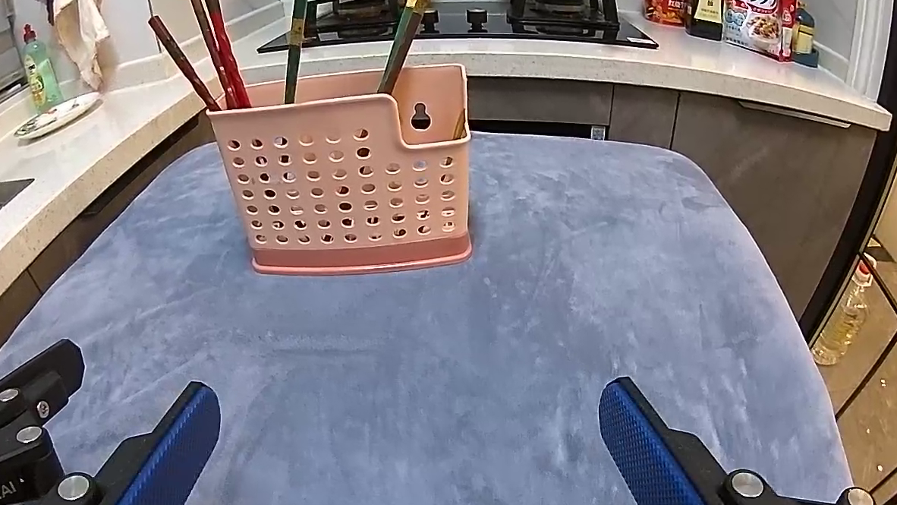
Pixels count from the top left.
**Looking at the pink perforated plastic utensil holder, how wide is it? Report lengths in cm. Answer in JSON.**
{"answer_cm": 17.9}

**Taking depth into account, what's the distance between the pink perforated plastic utensil holder at (350, 179) and the brown chopstick at (168, 42)? Report lengths in cm. Answer in JSON.**
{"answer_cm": 16.8}

